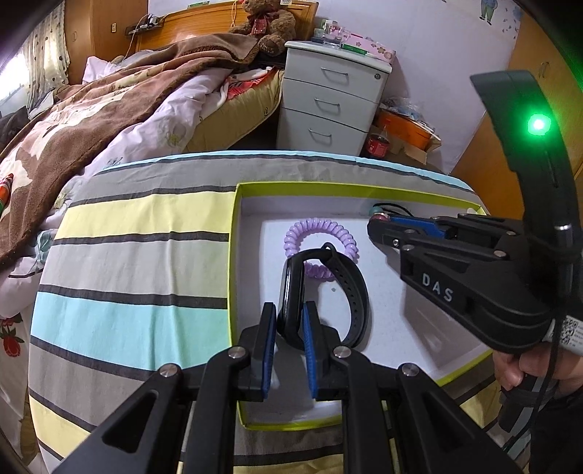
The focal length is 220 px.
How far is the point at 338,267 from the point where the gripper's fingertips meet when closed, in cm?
4.1

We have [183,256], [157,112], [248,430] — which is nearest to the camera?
[248,430]

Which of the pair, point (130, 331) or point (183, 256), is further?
point (183, 256)

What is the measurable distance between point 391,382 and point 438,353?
112 mm

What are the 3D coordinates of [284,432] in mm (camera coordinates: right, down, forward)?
(-2, 107, 100)

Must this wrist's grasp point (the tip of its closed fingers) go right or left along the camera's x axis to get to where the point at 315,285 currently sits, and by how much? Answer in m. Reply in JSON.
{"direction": "right", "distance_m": 0.019}

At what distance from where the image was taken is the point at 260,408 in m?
0.105

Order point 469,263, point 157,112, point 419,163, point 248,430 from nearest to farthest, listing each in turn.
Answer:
point 469,263 → point 248,430 → point 157,112 → point 419,163

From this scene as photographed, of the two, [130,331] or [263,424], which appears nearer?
[263,424]

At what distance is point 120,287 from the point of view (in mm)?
130

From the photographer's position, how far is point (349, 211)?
0.612 ft

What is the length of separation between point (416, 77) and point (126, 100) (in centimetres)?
132.9

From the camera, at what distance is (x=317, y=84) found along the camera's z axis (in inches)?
27.03

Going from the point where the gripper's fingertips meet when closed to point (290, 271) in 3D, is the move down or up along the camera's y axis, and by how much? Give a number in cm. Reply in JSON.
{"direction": "up", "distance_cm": 2.3}

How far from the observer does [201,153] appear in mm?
220

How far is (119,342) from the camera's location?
0.361ft

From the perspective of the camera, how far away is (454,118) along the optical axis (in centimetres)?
84.9

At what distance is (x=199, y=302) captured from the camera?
0.136 metres

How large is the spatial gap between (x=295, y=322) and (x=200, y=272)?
75 millimetres

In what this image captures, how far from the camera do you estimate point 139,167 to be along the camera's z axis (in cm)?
20.0

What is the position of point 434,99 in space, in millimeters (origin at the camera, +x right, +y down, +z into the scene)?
(811, -840, 832)

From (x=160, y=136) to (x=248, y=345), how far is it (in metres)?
0.462

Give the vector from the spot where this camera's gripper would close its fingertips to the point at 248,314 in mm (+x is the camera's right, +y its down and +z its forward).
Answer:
(-24, 4, 3)

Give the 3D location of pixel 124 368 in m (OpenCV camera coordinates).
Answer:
(-0.107, 0.077, 0.102)

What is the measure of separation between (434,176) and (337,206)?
0.683ft

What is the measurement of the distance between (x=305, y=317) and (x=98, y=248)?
181 mm
